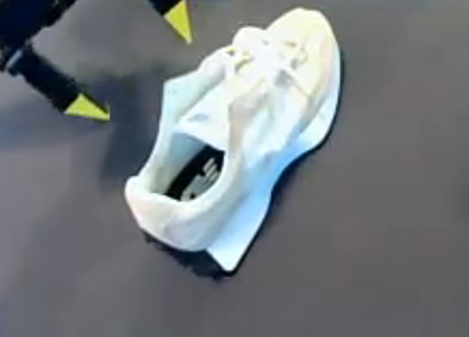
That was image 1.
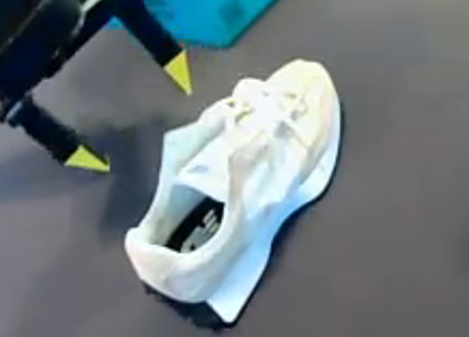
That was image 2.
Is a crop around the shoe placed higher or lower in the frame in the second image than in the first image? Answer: lower
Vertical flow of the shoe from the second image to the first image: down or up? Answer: up
